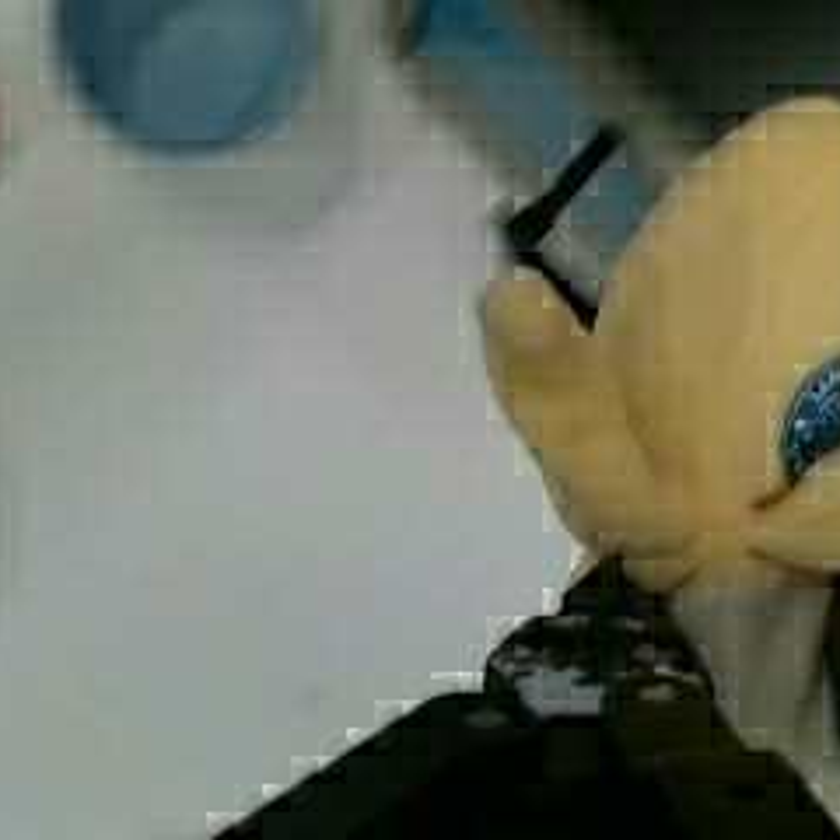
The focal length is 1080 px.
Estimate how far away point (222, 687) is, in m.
0.477
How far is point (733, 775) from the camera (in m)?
0.090
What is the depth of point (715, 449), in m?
0.172
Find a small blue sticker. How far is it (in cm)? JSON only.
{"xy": [817, 425], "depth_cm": 17.5}
